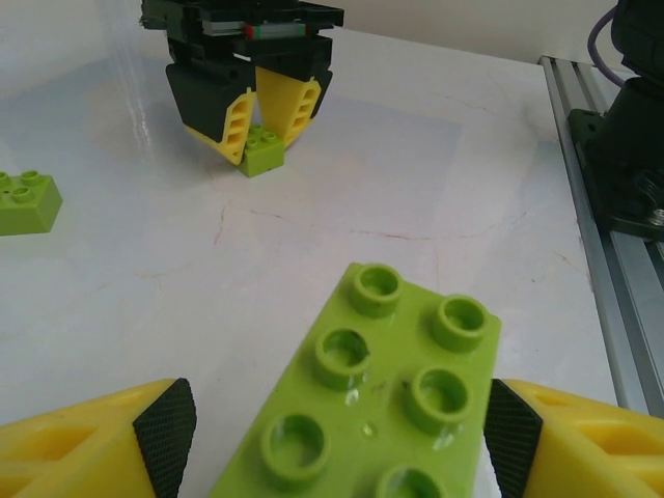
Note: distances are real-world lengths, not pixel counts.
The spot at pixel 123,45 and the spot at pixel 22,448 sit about 52.3 cm from each other.
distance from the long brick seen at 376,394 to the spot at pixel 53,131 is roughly 35.4 cm
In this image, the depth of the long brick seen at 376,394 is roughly 6.7 cm.
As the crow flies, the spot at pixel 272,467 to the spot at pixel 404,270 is 18.8 cm.
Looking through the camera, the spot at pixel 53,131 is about 31.4 cm away.
